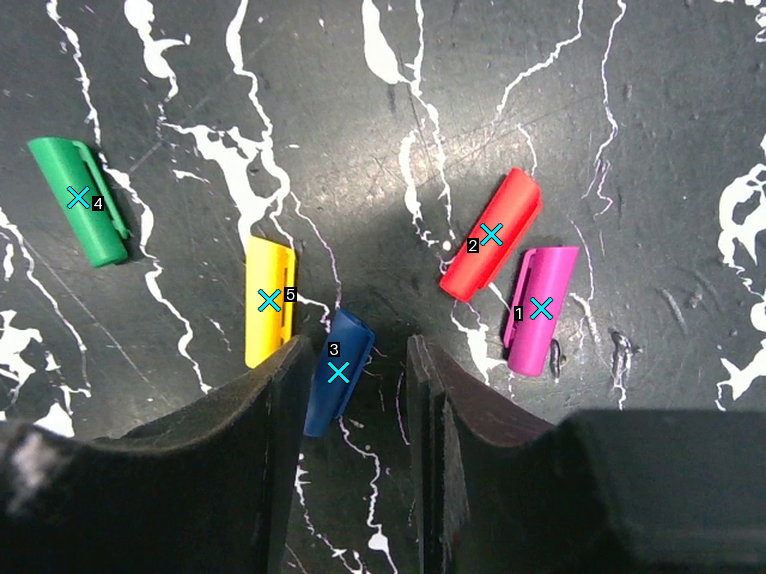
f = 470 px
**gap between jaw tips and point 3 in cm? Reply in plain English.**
Point 3 lies roughly 1.2 cm from the fingertips.

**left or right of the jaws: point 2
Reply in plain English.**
The side of the gripper that point 2 is on is the right.

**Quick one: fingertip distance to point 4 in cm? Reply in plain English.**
The distance from the fingertips to point 4 is 9.7 cm.

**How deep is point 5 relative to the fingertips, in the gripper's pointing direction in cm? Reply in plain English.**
Along the tool axis, point 5 sits beyond the tool tip by 1.0 cm.

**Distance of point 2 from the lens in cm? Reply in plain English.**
From the lens, point 2 is about 14.0 cm away.

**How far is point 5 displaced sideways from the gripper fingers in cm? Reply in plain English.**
Measured sideways from the fingers, the position of point 5 is 2.8 cm left.

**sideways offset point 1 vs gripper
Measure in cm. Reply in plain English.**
The left/right gap between the gripper fingers and point 1 measures 5.6 cm right.

